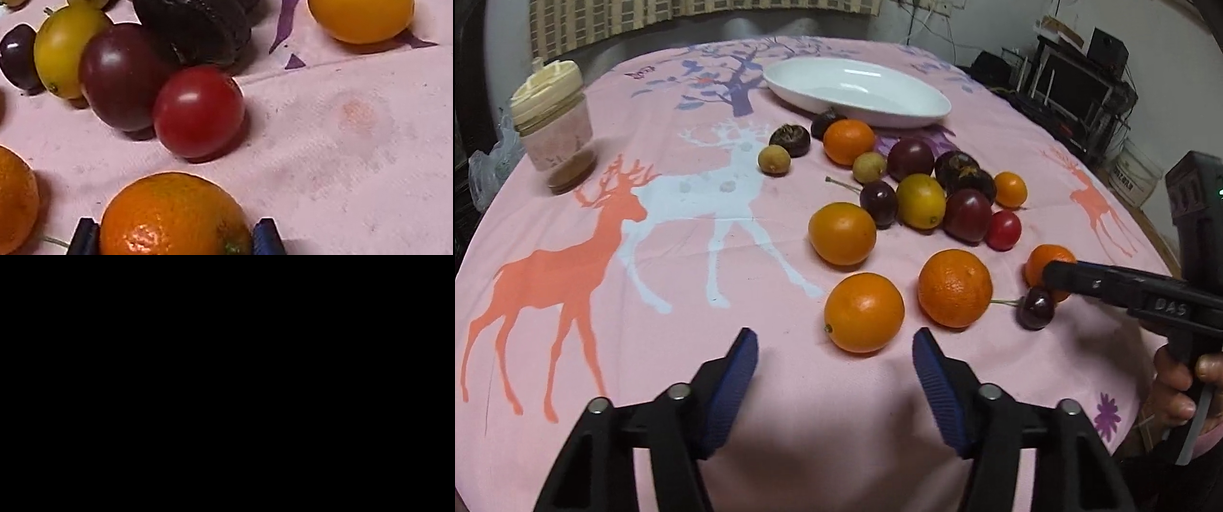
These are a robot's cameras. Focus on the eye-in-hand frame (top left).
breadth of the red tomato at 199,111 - 31 mm
